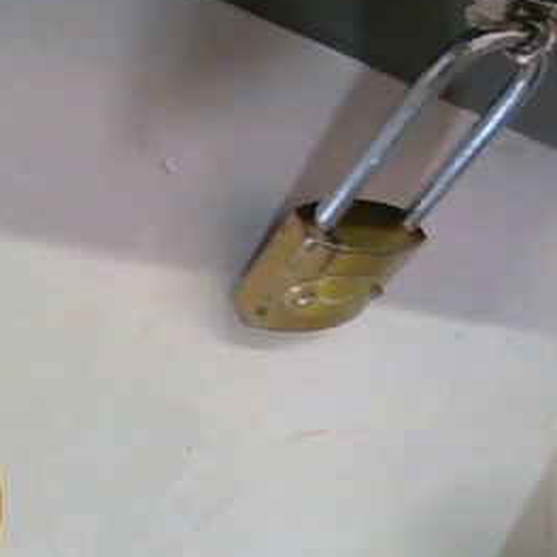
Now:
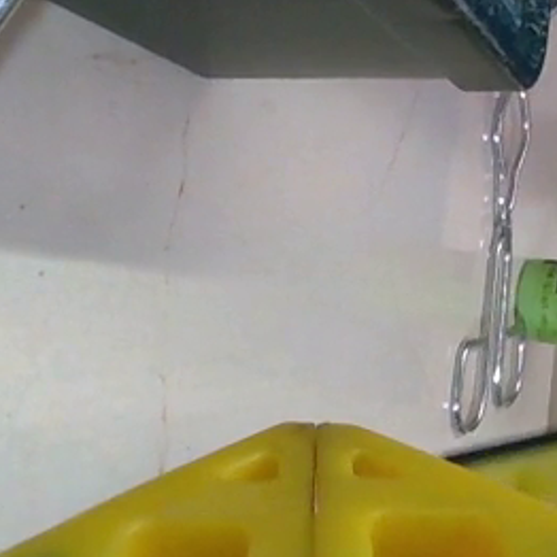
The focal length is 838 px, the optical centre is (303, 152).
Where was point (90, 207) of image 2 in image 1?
[493, 278]
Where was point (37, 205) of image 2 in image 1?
[455, 277]
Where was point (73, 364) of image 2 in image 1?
[481, 413]
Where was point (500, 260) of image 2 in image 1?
out of view
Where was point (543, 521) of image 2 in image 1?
on the gripper
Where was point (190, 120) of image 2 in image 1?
out of view
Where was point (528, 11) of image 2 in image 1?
out of view
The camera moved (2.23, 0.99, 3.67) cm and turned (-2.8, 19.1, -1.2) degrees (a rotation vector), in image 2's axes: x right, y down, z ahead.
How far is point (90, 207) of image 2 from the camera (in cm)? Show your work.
Same point in image 1: (493, 278)
Lens distortion: small
Without the rotation = (493, 278) rotated by (2.8, -19.1, 1.2) degrees = (208, 235)
Disparity in x = 208 - 90 = 118 px
Pixels from centre = 208 - 303 = -95 px
Depth = (focal length * move right - pixels from centre * move ahead) / disparity = (838 * 2.23 - (-95) * 3.67) / 118 = (1868.74 - (-348.65)) / 118 = 2217.39 / 118 = 18.8 cm
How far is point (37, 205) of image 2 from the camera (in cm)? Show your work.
Same point in image 1: (455, 277)
Lens distortion: small
Without the rotation = (455, 277) rotated by (2.8, -19.1, 1.2) degrees = (171, 235)
Disparity in x = 171 - 37 = 134 px
Pixels from centre = 171 - 303 = -132 px
Depth = (focal length * move right - pixels from centre * move ahead) / disparity = (838 * 2.23 - (-132) * 3.67) / 134 = (1868.74 - (-484.44)) / 134 = 2353.18 / 134 = 17.6 cm
